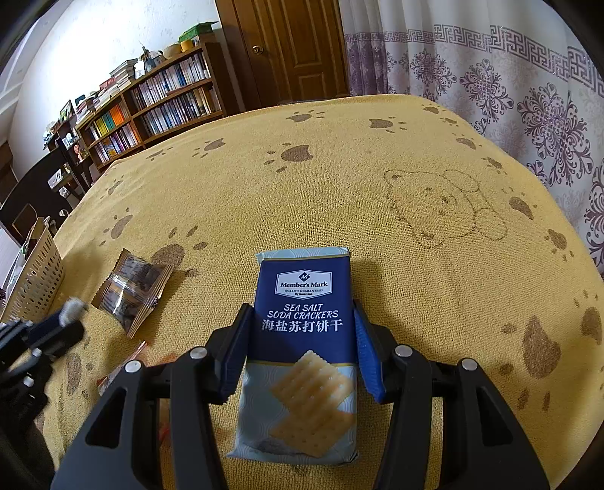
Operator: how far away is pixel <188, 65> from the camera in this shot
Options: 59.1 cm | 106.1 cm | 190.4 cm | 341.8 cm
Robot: 106.1 cm
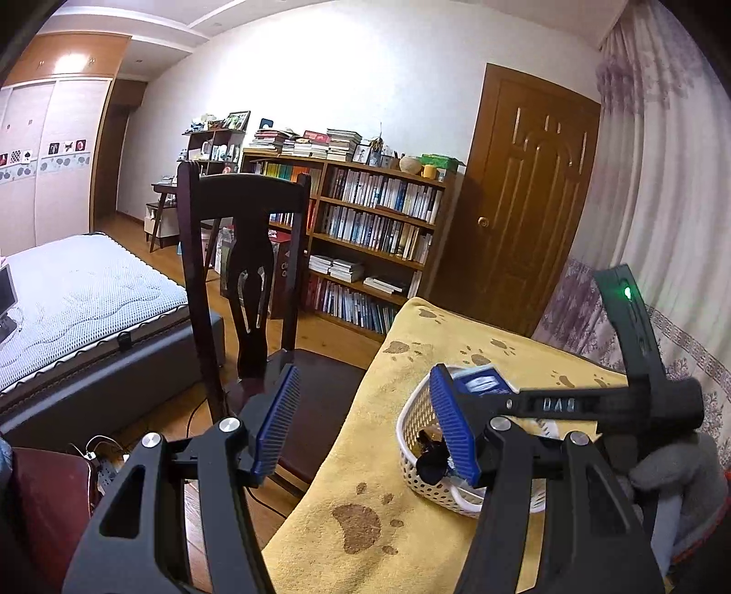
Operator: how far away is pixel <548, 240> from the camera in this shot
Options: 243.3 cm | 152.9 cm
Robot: 152.9 cm
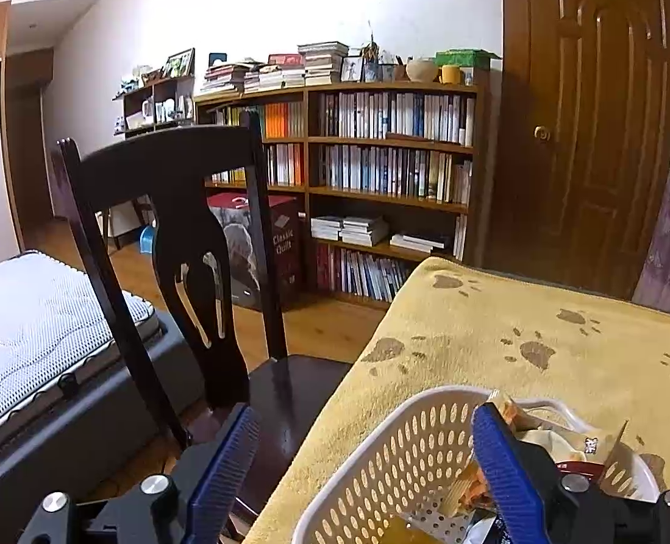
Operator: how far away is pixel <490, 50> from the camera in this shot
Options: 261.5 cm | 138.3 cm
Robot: 138.3 cm
